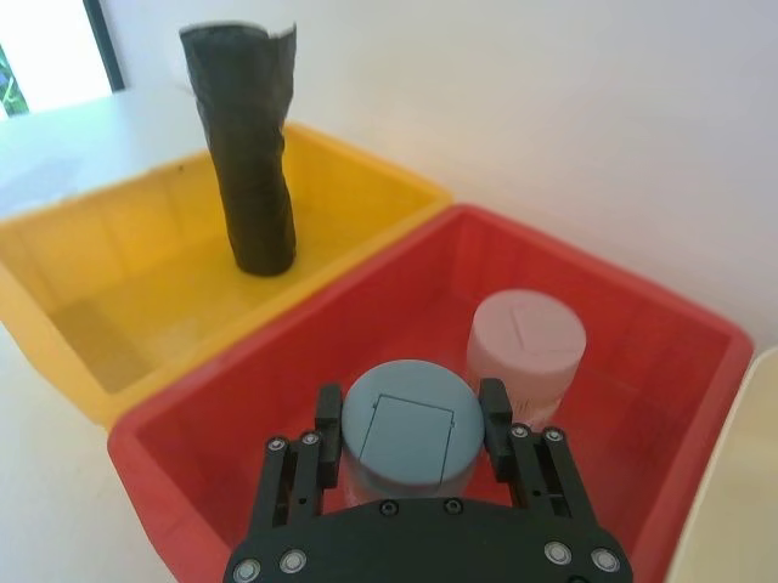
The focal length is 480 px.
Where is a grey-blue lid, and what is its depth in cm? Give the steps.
Pixel: (411, 425)
Endpoints: (343, 423), (483, 423)
Span in pixels = 483 − 343 = 140 px
Real span ≈ 4.3 cm
Distance = focal length × real span / span in pixels = 480 × 4.3 / 140 = 14.7 cm
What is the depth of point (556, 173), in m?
0.30
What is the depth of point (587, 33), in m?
0.26
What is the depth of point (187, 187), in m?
0.34
